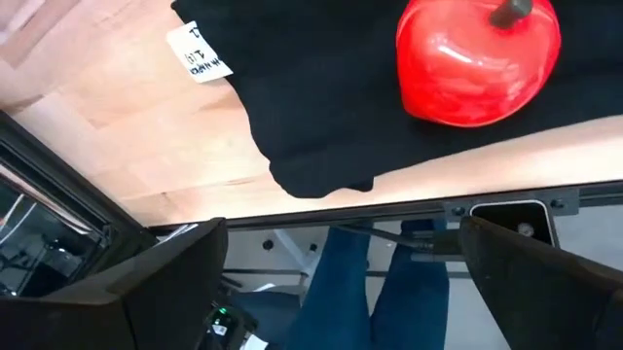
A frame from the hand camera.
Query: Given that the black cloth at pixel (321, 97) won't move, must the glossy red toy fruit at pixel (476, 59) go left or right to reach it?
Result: Left
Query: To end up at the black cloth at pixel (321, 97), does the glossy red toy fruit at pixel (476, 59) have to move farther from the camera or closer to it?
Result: Farther
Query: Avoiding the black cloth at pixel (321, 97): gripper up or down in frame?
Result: Down
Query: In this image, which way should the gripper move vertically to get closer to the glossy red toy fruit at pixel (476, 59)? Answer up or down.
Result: Up
